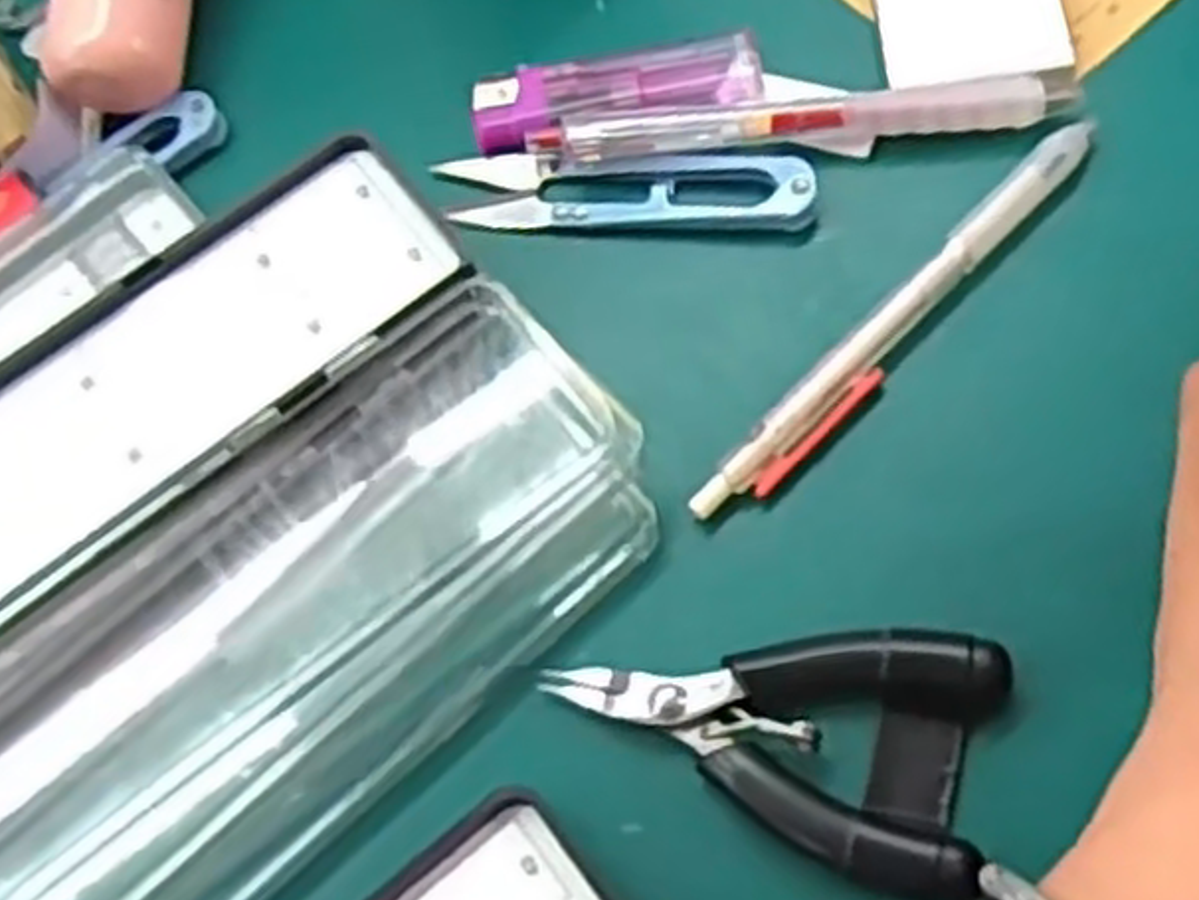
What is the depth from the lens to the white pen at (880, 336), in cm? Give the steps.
Edges: (700, 521), (1093, 129)
Actual span across the line of sight: about 13.5 cm
Apparent span = sqrt((1093 - 700)^2 + (521 - 129)^2) = 555 px
Focal length: about 1450 px
Depth = focal length * actual span / apparent span = 1450 * 13.5 / 555 = 35.3 cm
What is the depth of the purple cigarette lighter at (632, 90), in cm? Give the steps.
Edges: (472, 120), (758, 59)
Actual span across the line of sight: about 7.9 cm
Apparent span = sqrt((758 - 472)^2 + (120 - 59)^2) = 292 px
Depth = focal length * actual span / apparent span = 1450 * 7.9 / 292 = 39.2 cm
